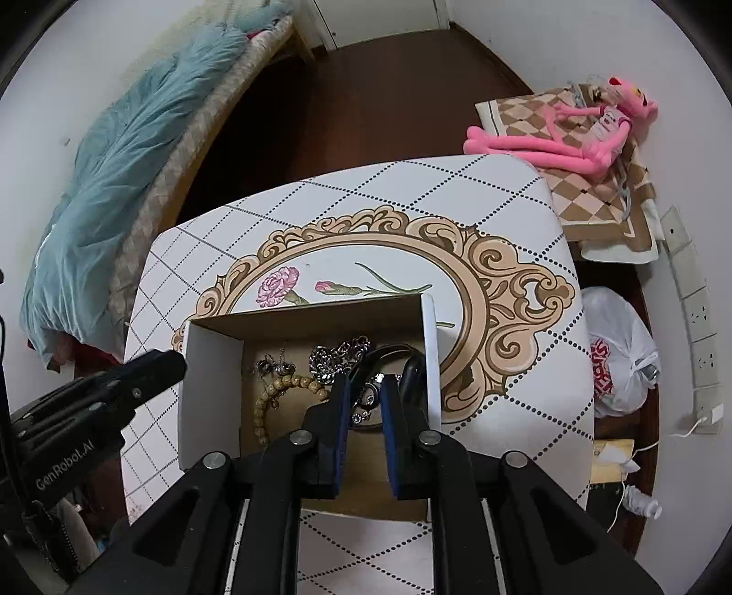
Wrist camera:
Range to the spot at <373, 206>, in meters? Approximately 0.259 m.
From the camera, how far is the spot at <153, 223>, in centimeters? It's roughly 47.8 cm from the lens.
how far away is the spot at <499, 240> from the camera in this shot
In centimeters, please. About 21.3 cm from the camera.
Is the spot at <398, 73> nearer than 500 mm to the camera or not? no
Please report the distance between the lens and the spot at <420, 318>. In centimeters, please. 18.1 cm or so.
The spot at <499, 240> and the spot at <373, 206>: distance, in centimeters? Roughly 12.2 cm in a straight line.
